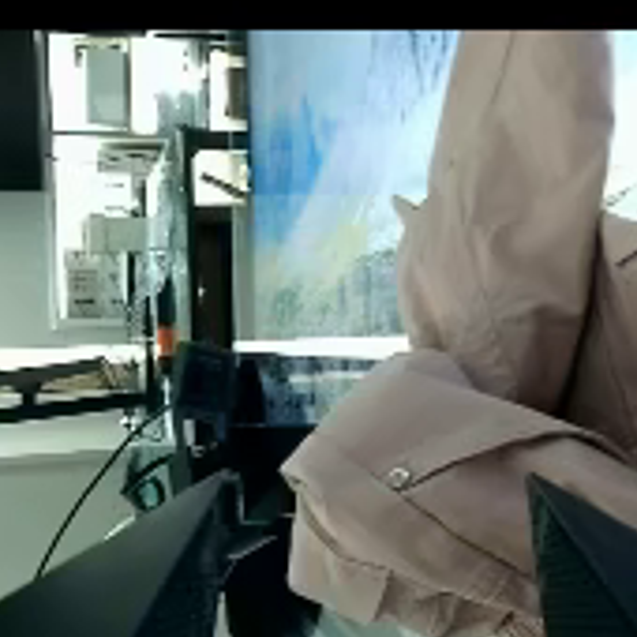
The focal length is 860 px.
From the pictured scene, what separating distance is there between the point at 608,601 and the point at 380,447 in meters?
0.189

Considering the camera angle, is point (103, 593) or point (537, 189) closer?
point (103, 593)

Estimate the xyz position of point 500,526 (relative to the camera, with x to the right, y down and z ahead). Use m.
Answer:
(0.059, 0.068, 0.279)

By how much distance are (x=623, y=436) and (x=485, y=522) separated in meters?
0.088

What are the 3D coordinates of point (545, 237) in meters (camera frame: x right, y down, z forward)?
(0.093, -0.033, 0.362)

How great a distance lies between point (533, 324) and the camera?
0.360 metres

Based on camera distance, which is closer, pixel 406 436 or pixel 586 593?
pixel 586 593

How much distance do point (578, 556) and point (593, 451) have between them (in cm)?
16.7

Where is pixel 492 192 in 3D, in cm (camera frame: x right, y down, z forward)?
(7.6, -5.4, 38.6)

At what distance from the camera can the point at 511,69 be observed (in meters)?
0.396

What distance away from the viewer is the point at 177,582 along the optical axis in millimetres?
127

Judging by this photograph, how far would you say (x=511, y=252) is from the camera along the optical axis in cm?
37.1

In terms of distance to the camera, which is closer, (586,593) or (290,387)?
(586,593)

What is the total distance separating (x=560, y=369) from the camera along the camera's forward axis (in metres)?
0.358

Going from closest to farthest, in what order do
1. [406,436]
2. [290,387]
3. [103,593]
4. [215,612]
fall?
[103,593] < [215,612] < [406,436] < [290,387]

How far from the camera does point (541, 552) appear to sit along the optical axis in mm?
150

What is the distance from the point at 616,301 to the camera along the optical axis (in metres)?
0.338

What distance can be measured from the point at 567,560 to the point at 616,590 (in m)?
0.019

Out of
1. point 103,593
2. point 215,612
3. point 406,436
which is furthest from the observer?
point 406,436

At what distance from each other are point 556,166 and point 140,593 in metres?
0.298

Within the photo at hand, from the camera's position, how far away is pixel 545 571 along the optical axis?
0.149 meters

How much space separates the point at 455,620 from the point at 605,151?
0.659 ft

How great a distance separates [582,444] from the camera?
0.963 feet
